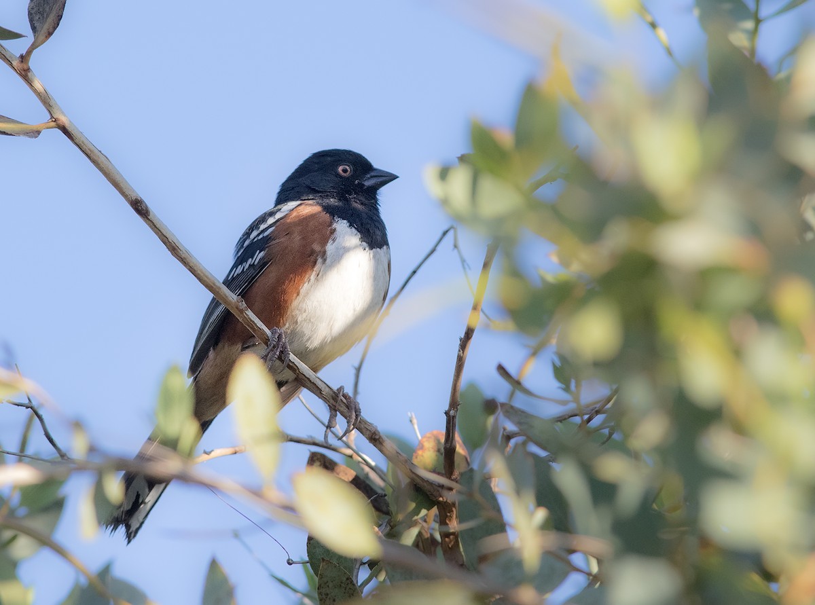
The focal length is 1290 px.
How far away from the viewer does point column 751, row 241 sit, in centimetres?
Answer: 37.0
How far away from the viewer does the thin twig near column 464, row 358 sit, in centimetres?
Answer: 54.8
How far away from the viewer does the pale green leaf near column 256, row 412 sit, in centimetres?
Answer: 39.9
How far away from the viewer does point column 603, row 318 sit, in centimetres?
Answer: 38.0
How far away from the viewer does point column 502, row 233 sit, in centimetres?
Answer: 38.2
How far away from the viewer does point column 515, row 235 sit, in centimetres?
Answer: 38.3
